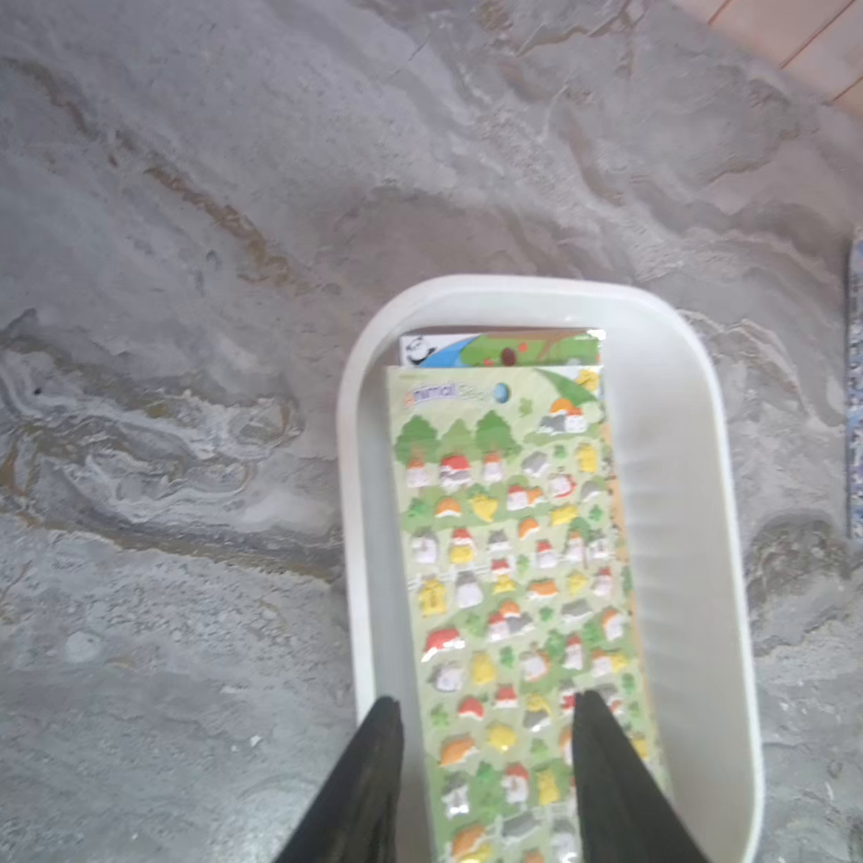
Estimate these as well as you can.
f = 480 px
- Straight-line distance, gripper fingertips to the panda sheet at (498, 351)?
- Around 5.1 inches
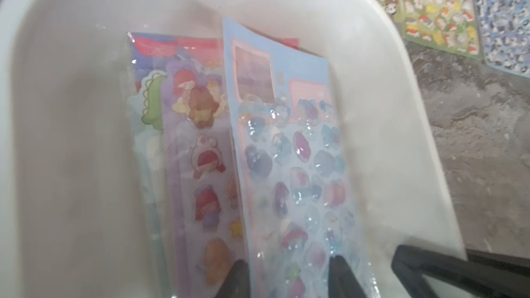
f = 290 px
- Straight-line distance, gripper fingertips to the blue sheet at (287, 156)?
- Around 2.3 inches
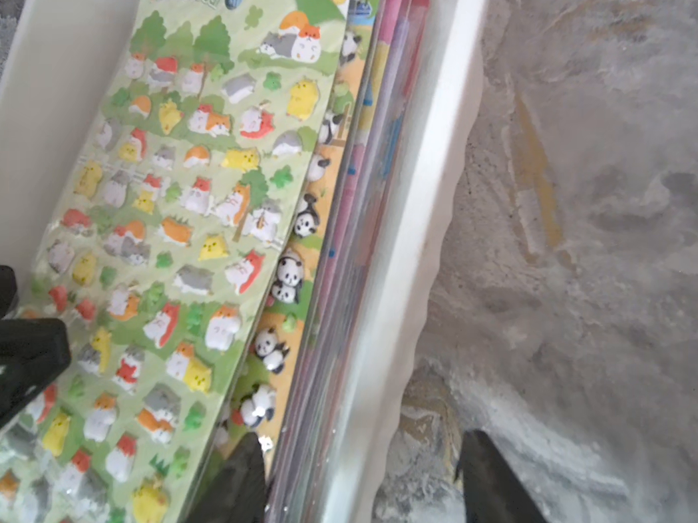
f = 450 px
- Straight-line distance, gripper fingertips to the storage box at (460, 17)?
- Around 3.6 inches
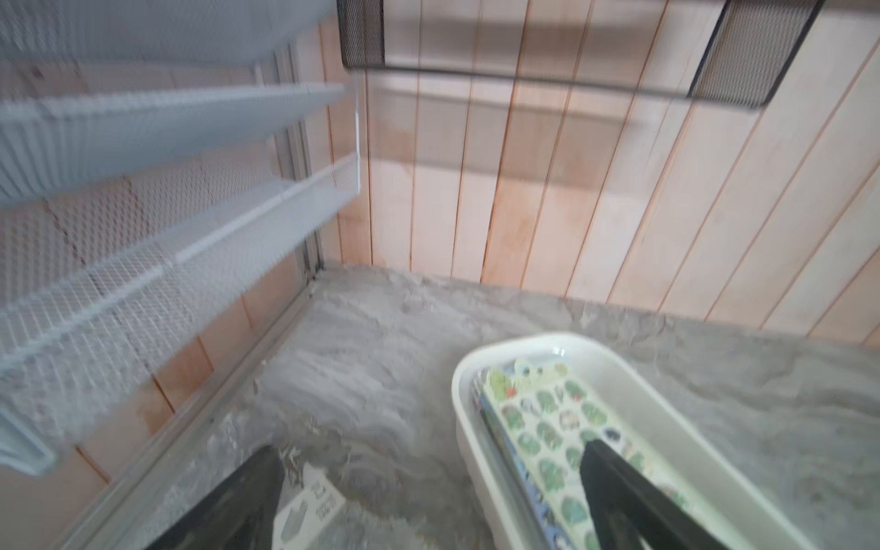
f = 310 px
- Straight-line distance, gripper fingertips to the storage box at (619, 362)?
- Around 9.4 inches
